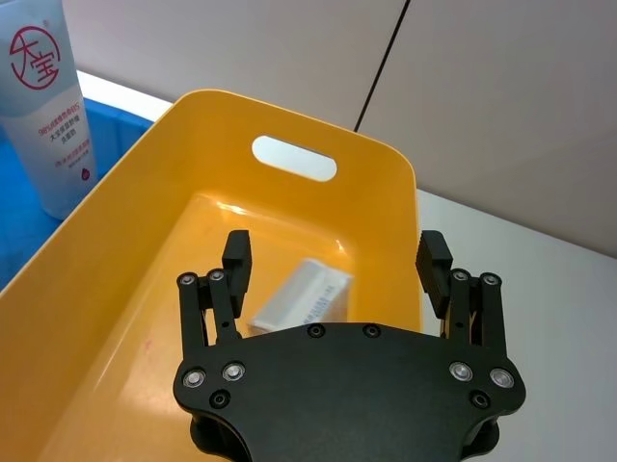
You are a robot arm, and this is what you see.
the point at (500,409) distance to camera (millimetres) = 101
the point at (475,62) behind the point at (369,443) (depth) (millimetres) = 268
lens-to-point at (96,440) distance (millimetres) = 232
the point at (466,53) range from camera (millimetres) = 358
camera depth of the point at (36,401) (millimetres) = 209
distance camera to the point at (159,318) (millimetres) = 289
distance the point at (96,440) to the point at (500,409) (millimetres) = 240
